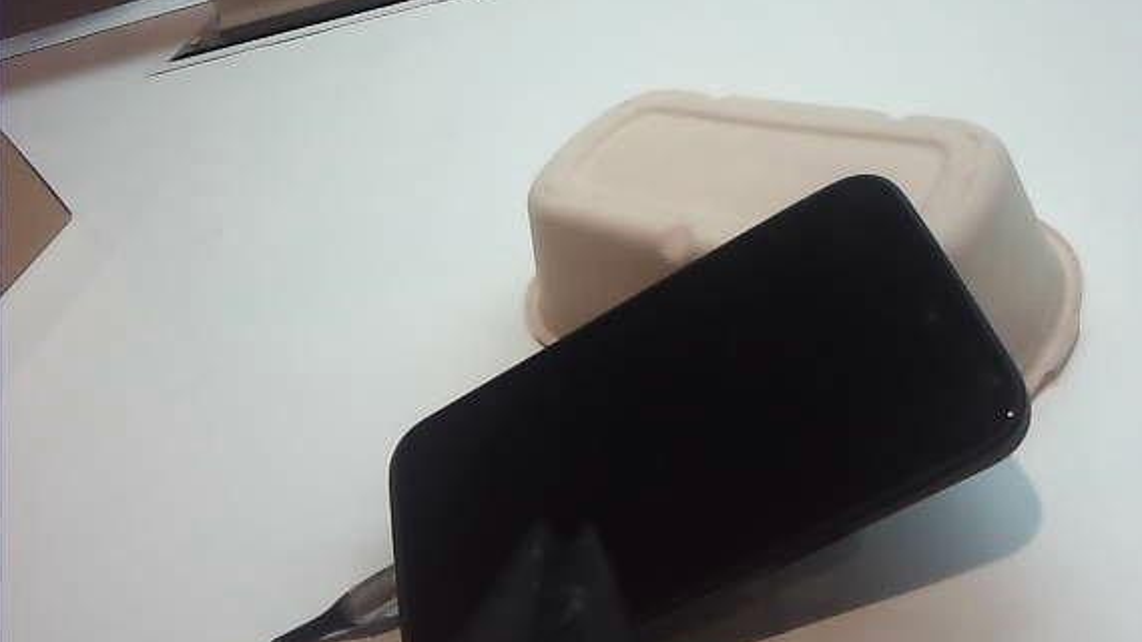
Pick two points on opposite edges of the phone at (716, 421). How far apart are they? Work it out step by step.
Real size ≈ 15.9 cm
Edges: (398, 581), (968, 296)
Apparent size = √((968 - 398)² + (581 - 296)²) = 637 px
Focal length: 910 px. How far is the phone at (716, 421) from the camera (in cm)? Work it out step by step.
Distance = focal length × real size / apparent size = 910 × 15.9 / 637 = 22.7 cm
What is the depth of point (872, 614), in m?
0.214
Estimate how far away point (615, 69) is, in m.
0.489
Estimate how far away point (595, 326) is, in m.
0.248
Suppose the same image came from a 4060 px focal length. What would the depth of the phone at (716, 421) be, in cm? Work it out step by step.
Distance = focal length × real size / apparent size = 4060 × 15.9 / 637 = 101.3 cm
